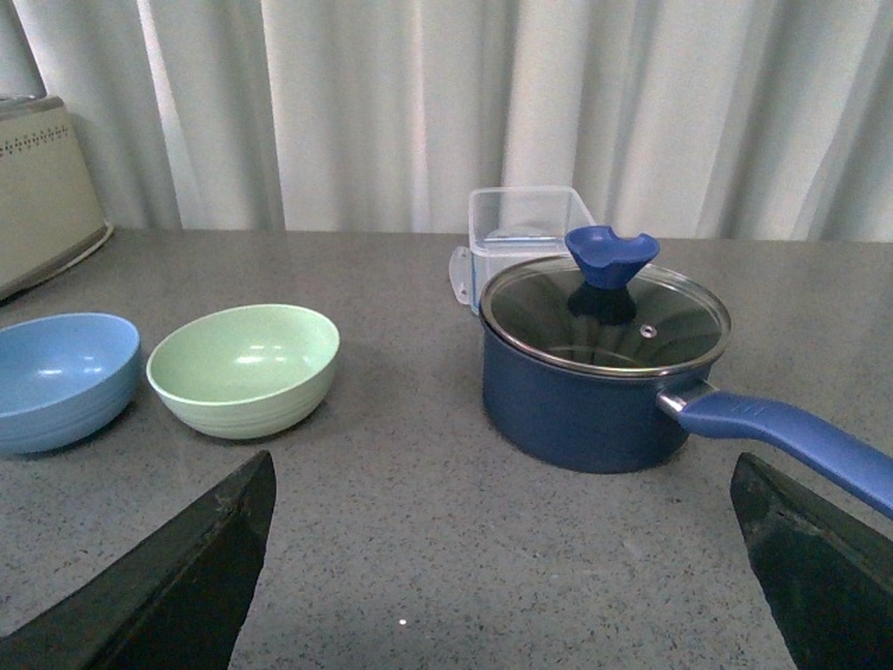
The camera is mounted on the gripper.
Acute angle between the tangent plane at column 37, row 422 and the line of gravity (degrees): 15 degrees
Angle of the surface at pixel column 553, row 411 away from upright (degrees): 8 degrees
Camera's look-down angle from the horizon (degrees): 30 degrees
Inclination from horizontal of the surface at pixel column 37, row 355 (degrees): 56 degrees
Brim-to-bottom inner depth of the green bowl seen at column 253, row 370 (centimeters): 4.3cm
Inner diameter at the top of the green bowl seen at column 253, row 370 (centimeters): 12.6cm
